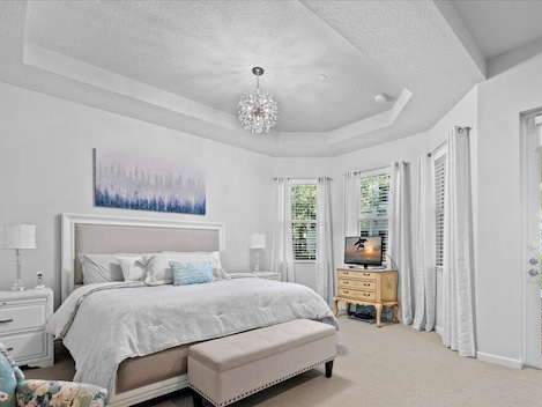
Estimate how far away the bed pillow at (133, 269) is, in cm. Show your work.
Opposite edges: (118, 256), (151, 256)
True size ≈ 35.6 cm
Size in pixels = 151 - 118 = 33 px
Focal length ≈ 320 px
Depth = focal length * true size / size in pixels = 320 * 35.6 / 33 = 345.2 cm
